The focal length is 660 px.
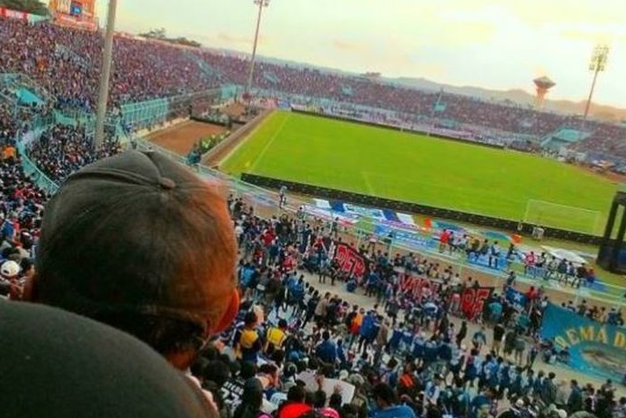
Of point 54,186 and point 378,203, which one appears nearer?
point 54,186

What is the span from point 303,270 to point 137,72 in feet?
134

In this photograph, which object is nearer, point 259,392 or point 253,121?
point 259,392

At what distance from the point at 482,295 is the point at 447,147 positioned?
160ft

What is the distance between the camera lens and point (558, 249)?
1235 inches

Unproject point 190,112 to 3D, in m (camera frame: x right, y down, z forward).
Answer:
(-9.78, -7.71, 52.87)

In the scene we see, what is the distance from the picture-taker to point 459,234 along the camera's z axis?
28824 mm

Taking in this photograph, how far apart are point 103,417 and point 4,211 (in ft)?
41.5

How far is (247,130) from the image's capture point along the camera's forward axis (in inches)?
2037

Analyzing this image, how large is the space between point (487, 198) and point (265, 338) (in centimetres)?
3396

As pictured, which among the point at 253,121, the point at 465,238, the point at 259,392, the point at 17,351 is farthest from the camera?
the point at 253,121

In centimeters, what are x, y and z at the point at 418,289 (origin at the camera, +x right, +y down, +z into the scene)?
(297, 226, 1875)

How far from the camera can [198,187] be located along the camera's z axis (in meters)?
1.31

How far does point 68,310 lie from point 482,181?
4868 centimetres

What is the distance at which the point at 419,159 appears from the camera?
2111 inches

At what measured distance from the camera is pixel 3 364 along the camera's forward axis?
0.72 m

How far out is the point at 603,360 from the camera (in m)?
15.1

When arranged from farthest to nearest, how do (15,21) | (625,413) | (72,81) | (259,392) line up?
(15,21)
(72,81)
(625,413)
(259,392)

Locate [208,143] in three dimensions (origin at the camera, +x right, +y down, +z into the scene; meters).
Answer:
(-6.16, -3.87, 39.13)

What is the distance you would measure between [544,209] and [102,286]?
41.0 metres

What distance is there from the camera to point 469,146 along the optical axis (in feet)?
237

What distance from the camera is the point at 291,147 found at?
4828cm

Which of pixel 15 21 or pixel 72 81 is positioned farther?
pixel 15 21
